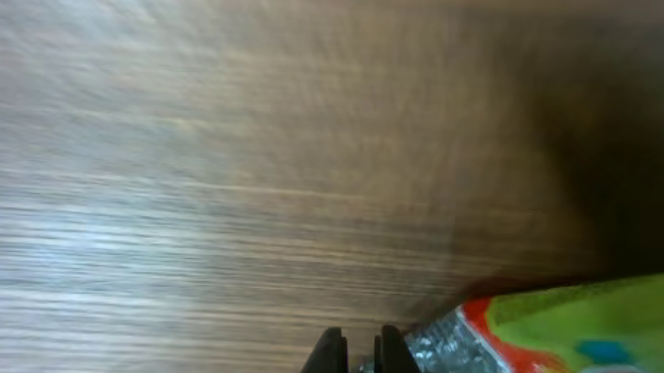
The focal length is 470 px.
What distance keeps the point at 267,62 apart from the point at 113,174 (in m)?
0.050

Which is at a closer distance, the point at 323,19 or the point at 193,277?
the point at 323,19

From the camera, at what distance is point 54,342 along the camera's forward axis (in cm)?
14.4

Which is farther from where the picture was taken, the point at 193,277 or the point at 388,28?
the point at 193,277

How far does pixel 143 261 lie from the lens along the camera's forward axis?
133mm

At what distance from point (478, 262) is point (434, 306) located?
0.019m

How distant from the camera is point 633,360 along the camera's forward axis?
118 millimetres

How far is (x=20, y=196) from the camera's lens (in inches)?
5.00

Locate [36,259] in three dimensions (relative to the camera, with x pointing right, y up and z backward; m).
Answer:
(-0.081, -0.020, -0.134)

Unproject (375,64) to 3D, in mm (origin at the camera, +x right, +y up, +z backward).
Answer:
(11, 29, -112)

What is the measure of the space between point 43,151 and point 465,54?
108mm

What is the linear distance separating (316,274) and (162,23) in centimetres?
7.5

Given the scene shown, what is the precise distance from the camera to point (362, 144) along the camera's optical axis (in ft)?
0.391

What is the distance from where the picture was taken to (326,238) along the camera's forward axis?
12.9cm

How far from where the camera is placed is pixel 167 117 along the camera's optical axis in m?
0.118

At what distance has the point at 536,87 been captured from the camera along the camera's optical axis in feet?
0.369

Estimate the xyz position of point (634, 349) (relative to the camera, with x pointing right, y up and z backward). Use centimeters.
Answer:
(8.1, -4.3, -11.8)

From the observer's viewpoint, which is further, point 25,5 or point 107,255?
point 107,255

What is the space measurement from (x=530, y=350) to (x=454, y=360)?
2.1 cm

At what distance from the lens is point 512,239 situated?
0.127 metres

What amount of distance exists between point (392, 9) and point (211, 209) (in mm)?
69
